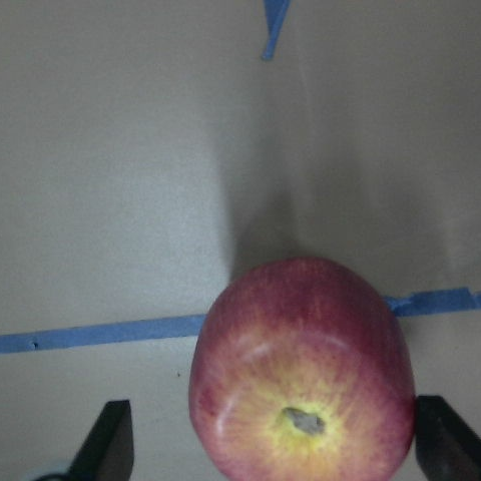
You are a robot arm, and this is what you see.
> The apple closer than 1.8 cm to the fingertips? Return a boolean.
false
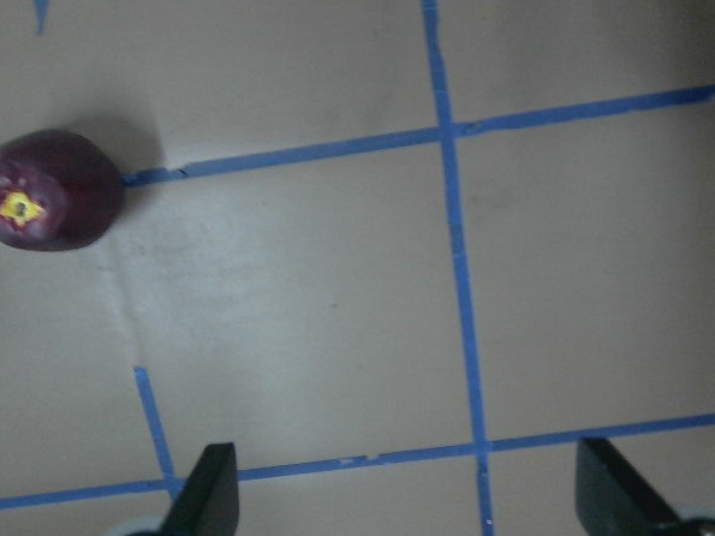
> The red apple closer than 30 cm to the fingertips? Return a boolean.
true
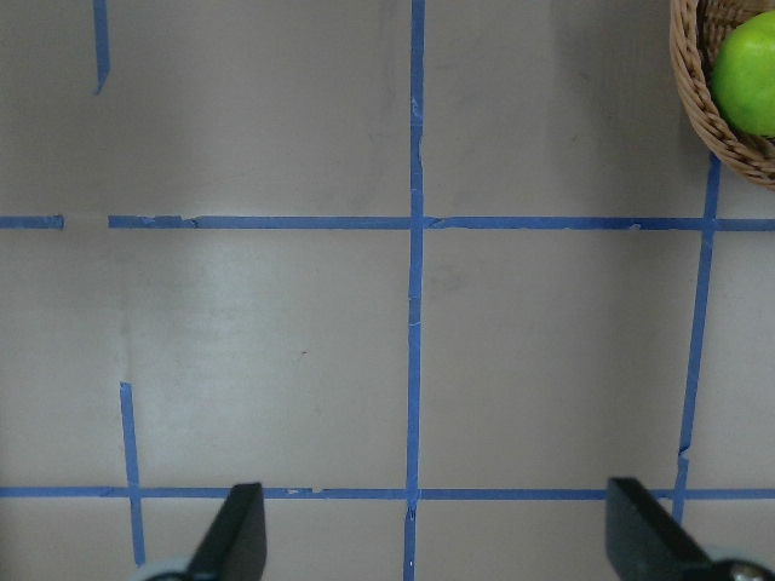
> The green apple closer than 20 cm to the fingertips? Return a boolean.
false
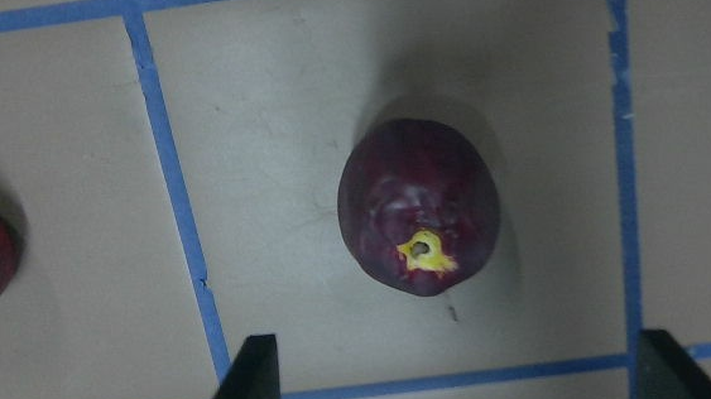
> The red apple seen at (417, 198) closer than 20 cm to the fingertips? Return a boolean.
true
